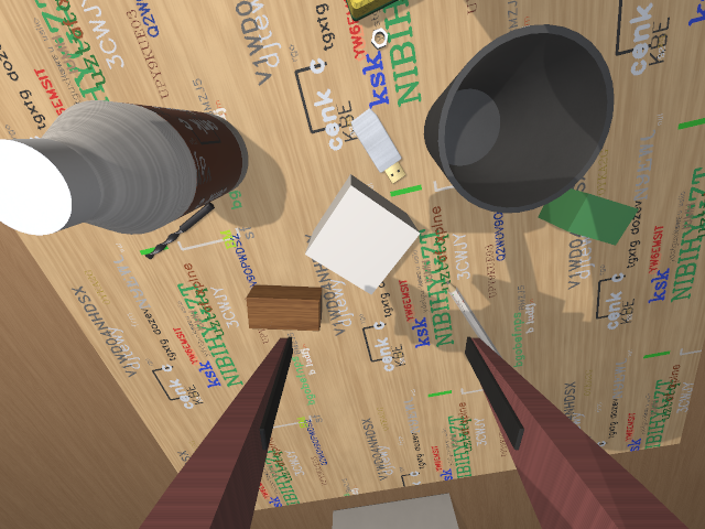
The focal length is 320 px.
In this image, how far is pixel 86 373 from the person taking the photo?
113.8cm

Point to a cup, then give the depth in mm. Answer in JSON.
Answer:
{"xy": [522, 119], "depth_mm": 202}

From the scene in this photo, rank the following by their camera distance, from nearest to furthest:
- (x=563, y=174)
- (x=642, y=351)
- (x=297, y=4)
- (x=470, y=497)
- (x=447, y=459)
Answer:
(x=563, y=174), (x=297, y=4), (x=642, y=351), (x=447, y=459), (x=470, y=497)

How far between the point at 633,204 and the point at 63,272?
47.3cm

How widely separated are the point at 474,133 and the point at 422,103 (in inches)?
1.69

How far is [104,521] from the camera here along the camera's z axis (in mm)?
1474

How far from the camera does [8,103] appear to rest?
8.75 inches

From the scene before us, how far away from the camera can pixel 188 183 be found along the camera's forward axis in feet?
0.49

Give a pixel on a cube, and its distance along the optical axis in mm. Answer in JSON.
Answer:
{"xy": [361, 236], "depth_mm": 205}

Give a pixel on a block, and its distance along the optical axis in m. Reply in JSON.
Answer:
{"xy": [284, 308], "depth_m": 0.259}

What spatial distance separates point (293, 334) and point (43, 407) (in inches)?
59.05

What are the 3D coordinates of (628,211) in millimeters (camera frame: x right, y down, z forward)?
(187, -36, 216)

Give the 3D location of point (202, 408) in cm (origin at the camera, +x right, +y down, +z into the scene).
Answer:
(-15.7, 15.0, 33.4)

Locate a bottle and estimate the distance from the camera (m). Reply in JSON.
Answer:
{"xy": [118, 169], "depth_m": 0.121}

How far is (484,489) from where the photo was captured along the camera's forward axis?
4.605 ft

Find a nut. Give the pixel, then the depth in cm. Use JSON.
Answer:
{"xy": [379, 32], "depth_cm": 20.5}

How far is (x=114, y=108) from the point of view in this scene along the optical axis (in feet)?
0.42

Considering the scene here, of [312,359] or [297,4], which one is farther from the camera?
[312,359]

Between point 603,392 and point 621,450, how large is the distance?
0.10 metres

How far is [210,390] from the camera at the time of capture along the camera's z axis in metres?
0.32

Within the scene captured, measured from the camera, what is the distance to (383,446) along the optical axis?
35.8 centimetres

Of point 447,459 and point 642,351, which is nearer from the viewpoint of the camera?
point 642,351

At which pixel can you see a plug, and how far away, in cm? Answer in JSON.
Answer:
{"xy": [378, 144], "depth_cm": 22.7}
